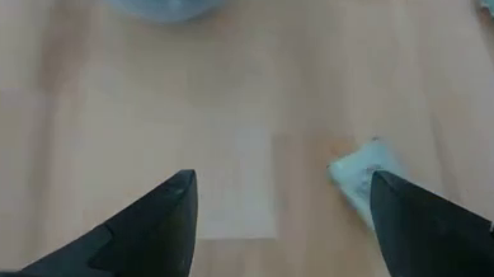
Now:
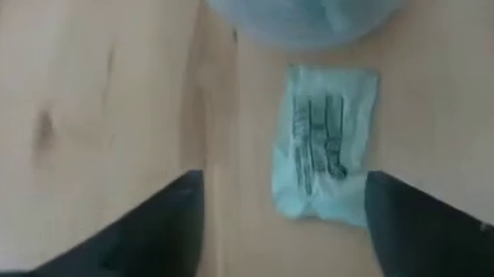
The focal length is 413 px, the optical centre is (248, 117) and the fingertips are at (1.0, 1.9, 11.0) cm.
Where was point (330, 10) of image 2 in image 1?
out of view
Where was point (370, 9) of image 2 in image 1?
[196, 0]
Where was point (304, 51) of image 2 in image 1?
[146, 21]
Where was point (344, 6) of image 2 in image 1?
out of view
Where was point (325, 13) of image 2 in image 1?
out of view
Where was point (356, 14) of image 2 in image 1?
[186, 2]
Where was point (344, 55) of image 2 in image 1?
[176, 31]
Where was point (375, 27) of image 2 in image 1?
[198, 14]
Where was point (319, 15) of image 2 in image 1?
out of view
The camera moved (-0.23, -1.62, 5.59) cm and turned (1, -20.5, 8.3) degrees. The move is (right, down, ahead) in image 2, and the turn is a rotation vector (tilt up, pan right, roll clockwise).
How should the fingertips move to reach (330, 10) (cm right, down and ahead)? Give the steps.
Same point in image 1: out of view, so can't triangulate
Depth by eye ≈ 12.1 cm
Right of the camera = (x − centre x) × depth ÷ focal length = (330 − 248) × 12.1 ÷ 413 = 2.4 cm
Down from the camera = (y − centre y) × depth ÷ focal length = (10 − 117) × 12.1 ÷ 413 = -3.1 cm
Offset = (right, down, depth) − fingertips = (2.4, -3.1, 12.1) − (1.0, 1.9, 11.0) = (1.4, -5.0, 1.1) cm
If I closed now, would that point be between the fingertips? no
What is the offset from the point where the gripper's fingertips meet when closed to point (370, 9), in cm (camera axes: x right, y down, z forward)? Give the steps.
Same point in image 1: (196, 0)
Lens distortion: small
Corrected for the turn = (196, 0) rotated by (-1, 20.5, -8.3) degrees = (329, 4)
Parallax in x = 329 − 370 = -41 px
Pixels from centre = 329 − 248 = 81 px
Depth = (focal length × move right − pixels from centre × move ahead) ÷ parallax = (413 × (-0.23) − 81 × 5.59) ÷ (-41) = (-94.99 − 452.79) ÷ (-41) = -547.78 ÷ (-41) = 13.4 cm
Right of the camera = (x − centre x) × depth ÷ focal length = (370 − 248) × 13.4 ÷ 413 = 4.0 cm
Down from the camera = (y − centre y) × depth ÷ focal length = (9 − 117) × 13.4 ÷ 413 = -3.5 cm
Offset = (right, down, depth) − fingertips = (4.0, -3.5, 13.4) − (1.0, 1.9, 11.0) = (3.0, -5.4, 2.4) cm
If I closed now, would that point be between the fingertips? no
